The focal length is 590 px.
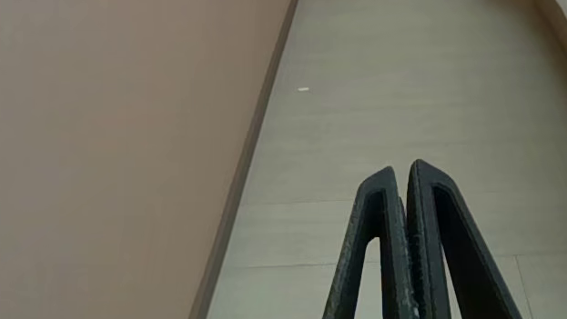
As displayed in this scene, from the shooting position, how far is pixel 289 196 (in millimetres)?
1347

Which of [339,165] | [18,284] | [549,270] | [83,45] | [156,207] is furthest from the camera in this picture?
[339,165]

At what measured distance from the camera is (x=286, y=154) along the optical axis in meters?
1.503

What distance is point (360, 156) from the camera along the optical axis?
1441 millimetres

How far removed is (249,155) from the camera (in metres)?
1.492

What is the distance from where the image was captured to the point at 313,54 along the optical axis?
200.5cm

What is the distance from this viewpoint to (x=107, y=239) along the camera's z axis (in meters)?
0.775

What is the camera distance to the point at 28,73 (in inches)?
25.33

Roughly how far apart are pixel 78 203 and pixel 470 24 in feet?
5.510

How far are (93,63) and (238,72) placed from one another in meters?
0.716

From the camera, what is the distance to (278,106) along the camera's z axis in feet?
5.685

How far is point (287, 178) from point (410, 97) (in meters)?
0.482

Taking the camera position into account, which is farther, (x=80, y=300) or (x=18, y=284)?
(x=80, y=300)

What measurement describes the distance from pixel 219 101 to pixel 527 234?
69.0 cm

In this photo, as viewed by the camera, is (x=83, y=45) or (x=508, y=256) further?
(x=508, y=256)

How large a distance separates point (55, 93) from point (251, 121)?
34.92 inches

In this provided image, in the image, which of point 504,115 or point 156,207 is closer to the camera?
point 156,207

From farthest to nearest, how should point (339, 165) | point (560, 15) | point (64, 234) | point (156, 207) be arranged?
point (560, 15)
point (339, 165)
point (156, 207)
point (64, 234)

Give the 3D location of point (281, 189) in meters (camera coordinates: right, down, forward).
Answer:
(0.000, 0.070, 1.373)

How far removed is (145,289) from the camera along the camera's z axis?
86.8 centimetres

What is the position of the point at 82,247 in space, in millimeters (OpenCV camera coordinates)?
(-233, 104, 715)

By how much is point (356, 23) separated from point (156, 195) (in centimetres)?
146.7

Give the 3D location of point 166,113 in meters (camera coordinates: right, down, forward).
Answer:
(-0.188, -0.074, 1.004)
